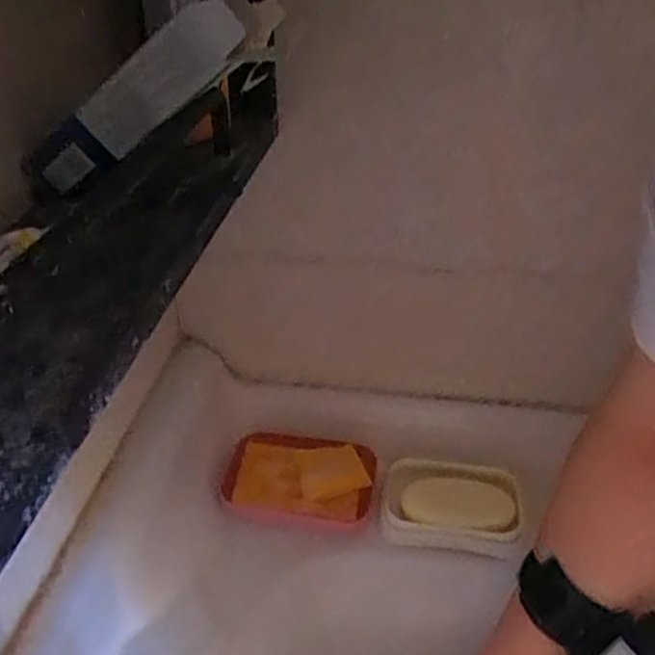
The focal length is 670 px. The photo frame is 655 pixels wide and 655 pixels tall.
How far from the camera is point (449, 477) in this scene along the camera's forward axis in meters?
0.58

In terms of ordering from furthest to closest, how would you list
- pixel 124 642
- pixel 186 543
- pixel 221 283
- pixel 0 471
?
pixel 221 283, pixel 186 543, pixel 124 642, pixel 0 471

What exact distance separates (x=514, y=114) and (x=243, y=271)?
0.26m

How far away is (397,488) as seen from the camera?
1.878 ft

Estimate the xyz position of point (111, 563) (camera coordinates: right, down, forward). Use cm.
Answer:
(-15.5, 16.9, 47.9)

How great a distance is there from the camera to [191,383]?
607 millimetres

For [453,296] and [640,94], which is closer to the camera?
[640,94]

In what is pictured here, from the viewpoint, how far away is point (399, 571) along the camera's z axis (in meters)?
0.55

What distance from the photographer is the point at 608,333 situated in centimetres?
57.9

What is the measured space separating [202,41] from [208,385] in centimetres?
35.3

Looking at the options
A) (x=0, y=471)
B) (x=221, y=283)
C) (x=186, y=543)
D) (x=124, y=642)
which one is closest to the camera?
(x=0, y=471)

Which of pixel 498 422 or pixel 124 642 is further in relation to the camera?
pixel 498 422

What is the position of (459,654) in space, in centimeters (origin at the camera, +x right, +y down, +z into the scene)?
(10.2, 25.1, 51.4)

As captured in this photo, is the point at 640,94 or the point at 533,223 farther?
the point at 533,223

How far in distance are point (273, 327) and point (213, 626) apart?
10.66 inches

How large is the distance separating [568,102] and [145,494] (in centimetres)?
44.1

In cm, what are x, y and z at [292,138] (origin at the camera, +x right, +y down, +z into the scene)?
(-2.7, -14.7, 52.0)

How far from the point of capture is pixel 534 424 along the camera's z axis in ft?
2.02

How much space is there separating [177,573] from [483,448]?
283mm

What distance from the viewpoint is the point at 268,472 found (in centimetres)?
57.1

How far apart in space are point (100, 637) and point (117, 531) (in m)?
0.07

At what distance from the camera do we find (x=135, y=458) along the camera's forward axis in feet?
1.75

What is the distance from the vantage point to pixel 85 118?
32.8 cm
